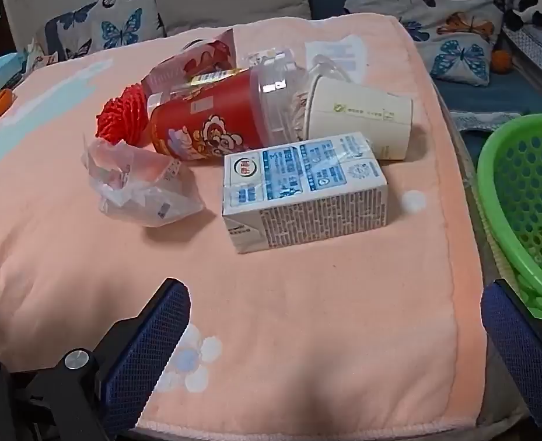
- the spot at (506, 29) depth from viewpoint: 966 millimetres
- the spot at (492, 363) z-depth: 153 millimetres
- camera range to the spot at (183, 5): 1186 millimetres
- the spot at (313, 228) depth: 234 millimetres
